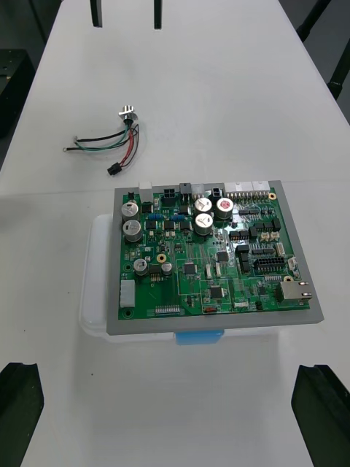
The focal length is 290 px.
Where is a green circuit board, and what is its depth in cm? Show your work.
Pixel: (224, 268)
Edges: (120, 257), (292, 248)
Apparent size = √((292 - 120)² + (257 - 248)²) = 172 px
Actual size ≈ 16.8 cm
Depth = focal length · actual size / apparent size = 290 · 16.8 / 172 = 28.3 cm
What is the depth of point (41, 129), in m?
0.60
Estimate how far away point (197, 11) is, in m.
0.90
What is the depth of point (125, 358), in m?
0.37
